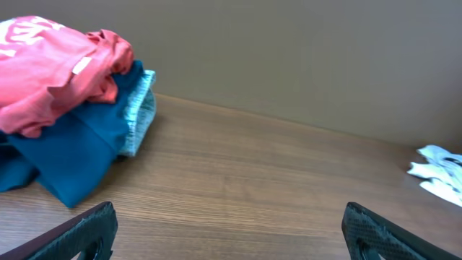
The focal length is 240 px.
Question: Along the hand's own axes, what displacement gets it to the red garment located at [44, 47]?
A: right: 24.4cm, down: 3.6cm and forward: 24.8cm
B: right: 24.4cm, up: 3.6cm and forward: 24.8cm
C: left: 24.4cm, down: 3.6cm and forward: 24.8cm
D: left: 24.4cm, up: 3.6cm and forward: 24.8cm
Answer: D

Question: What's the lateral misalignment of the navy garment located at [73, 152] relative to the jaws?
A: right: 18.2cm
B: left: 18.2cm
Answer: B

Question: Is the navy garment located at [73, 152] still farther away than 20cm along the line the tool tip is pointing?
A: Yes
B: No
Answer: B

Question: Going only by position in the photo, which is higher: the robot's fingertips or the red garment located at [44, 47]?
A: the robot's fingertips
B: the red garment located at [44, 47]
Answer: B

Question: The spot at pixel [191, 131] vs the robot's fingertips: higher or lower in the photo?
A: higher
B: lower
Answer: A

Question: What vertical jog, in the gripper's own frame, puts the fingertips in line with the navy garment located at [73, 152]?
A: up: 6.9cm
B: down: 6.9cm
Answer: B

